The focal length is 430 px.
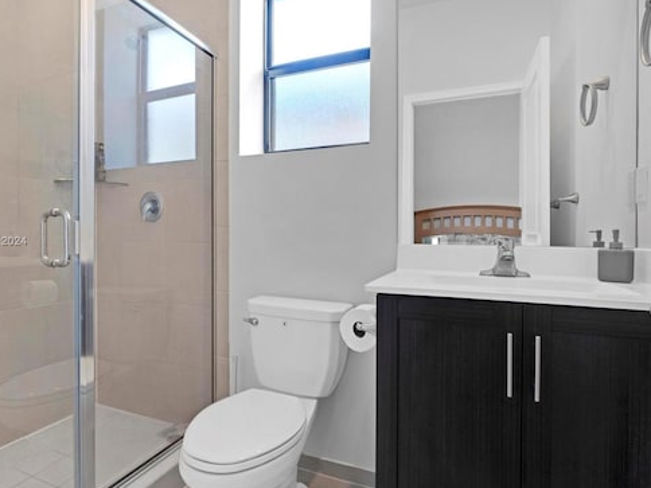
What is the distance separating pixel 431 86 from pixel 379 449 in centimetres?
130

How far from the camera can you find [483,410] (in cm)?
117

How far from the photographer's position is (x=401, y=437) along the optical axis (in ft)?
4.05

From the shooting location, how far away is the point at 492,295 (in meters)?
1.17

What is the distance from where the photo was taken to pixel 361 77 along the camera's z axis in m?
2.03

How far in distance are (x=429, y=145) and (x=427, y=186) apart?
0.16 metres

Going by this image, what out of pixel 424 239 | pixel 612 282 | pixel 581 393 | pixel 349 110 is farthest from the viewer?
pixel 349 110

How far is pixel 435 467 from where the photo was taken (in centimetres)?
120

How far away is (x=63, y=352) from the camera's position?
1.48 meters

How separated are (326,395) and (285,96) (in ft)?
4.76

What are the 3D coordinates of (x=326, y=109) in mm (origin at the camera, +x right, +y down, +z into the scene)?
(-2, -649, 2100)

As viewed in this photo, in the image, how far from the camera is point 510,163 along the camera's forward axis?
1.64m

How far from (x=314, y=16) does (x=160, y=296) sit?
156 cm

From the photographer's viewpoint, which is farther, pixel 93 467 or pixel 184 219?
pixel 184 219

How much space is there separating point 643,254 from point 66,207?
5.92 feet

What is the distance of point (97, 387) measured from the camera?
5.01 ft

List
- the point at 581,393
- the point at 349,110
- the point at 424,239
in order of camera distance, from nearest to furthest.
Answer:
1. the point at 581,393
2. the point at 424,239
3. the point at 349,110

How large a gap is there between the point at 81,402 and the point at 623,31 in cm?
217

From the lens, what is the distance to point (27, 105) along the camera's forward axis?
56.4 inches

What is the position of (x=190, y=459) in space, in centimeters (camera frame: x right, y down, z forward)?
(-39, 61, 121)

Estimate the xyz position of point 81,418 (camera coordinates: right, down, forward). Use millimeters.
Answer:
(-864, 618, 1464)

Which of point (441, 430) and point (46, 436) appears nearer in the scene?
point (441, 430)
